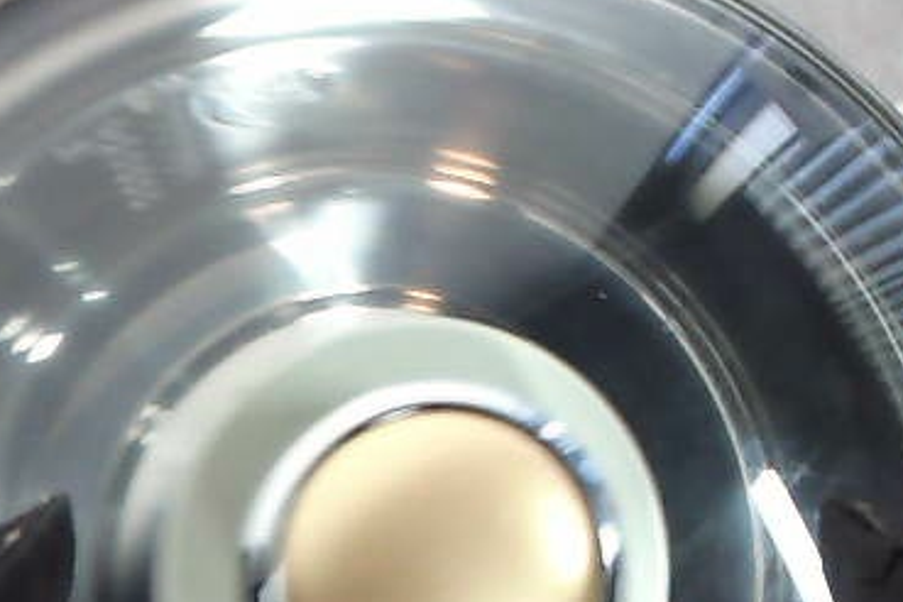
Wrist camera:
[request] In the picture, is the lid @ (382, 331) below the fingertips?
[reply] no
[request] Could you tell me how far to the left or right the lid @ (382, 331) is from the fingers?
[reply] left 0.4 in
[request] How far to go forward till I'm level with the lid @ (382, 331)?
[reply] 1.4 in
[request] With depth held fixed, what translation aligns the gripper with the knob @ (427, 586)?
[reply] left 0.1 in, then down 0.3 in
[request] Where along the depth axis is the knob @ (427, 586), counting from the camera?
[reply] 5.3 in
